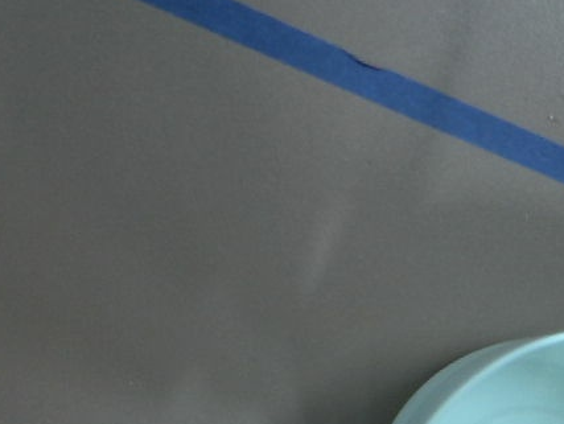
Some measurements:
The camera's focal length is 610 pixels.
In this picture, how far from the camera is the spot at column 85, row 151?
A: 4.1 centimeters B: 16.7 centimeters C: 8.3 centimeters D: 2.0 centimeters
B: 16.7 centimeters
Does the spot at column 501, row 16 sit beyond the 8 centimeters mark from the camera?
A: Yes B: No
A: Yes
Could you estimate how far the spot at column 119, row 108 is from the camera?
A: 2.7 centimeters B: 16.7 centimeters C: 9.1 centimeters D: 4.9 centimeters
B: 16.7 centimeters
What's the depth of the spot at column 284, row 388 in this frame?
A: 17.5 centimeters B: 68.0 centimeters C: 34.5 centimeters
A: 17.5 centimeters
